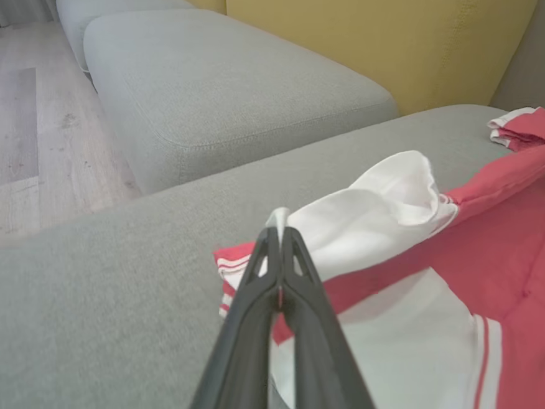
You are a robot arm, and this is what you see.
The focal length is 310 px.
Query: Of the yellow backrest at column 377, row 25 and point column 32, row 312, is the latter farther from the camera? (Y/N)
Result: N
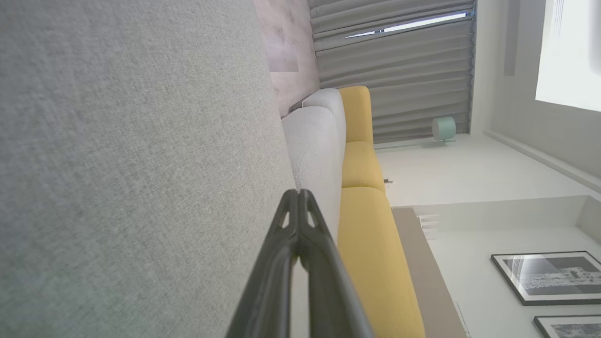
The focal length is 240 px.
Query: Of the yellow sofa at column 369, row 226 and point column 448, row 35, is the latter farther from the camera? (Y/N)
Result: Y
